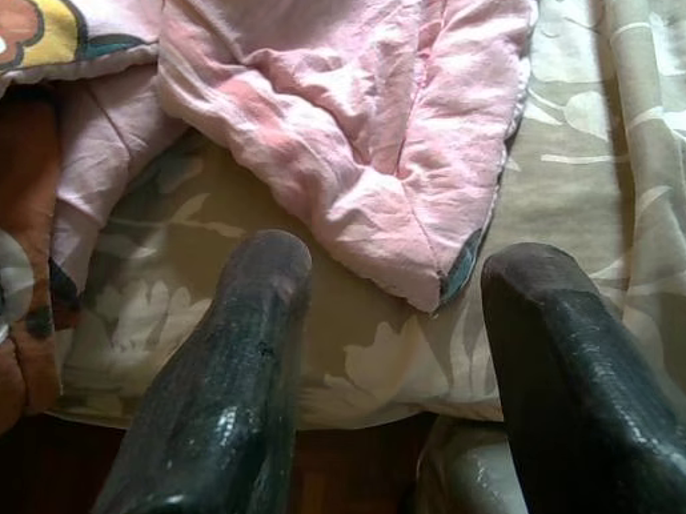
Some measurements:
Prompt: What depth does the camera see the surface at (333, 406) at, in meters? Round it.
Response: 0.30 meters

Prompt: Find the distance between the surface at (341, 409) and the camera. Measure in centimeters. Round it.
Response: 30 centimeters

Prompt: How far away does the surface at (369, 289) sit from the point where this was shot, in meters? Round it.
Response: 0.26 meters

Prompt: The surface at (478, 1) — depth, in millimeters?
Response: 275 millimeters

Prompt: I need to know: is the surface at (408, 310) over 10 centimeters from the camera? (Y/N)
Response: Y

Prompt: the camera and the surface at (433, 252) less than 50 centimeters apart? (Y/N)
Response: Y

